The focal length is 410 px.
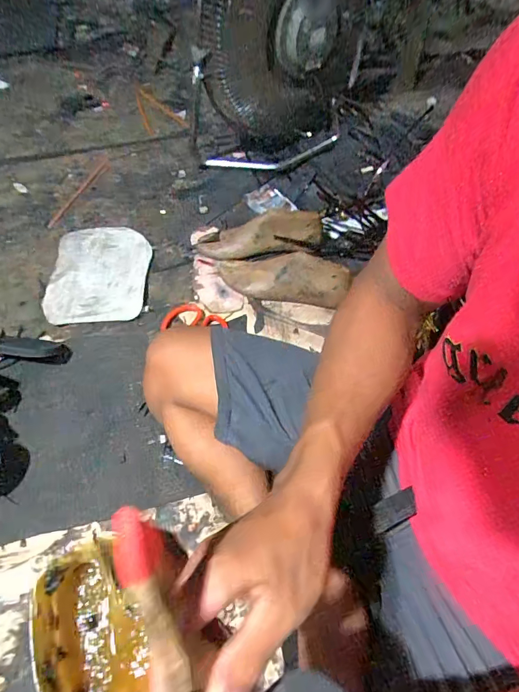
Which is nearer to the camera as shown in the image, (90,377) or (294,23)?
(90,377)

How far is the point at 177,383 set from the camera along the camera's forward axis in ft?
1.61

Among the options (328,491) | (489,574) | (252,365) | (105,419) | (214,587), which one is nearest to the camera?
(214,587)

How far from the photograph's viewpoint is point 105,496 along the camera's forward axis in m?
0.56

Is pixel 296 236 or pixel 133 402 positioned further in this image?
pixel 296 236

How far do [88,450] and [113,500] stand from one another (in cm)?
9.4

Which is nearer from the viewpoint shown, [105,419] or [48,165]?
[105,419]

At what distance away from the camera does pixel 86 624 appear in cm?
46.0

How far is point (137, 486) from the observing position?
0.57 metres

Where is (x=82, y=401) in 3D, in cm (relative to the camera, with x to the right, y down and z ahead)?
(-28.2, 8.8, 64.5)

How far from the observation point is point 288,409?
0.46 m

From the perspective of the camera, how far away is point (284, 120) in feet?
3.40

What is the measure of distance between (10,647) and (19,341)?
0.42 metres

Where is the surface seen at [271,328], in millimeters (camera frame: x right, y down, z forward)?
(21, -31, 714)

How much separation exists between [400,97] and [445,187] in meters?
0.79

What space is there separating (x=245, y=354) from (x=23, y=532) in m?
0.38

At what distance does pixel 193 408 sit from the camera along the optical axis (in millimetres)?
487

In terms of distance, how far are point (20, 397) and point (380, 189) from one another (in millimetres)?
815

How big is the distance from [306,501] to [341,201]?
0.80 meters

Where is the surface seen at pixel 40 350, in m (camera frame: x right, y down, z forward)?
(-0.360, 0.007, 0.666)

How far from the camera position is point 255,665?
0.717 ft

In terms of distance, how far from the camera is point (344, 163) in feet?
3.29

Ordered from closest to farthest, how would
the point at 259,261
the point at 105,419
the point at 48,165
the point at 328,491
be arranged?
the point at 328,491, the point at 105,419, the point at 259,261, the point at 48,165
